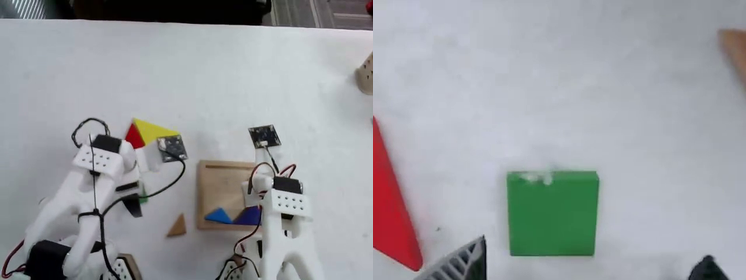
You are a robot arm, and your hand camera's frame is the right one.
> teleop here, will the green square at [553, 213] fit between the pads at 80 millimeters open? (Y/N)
Y.
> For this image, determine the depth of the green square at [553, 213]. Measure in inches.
5.5
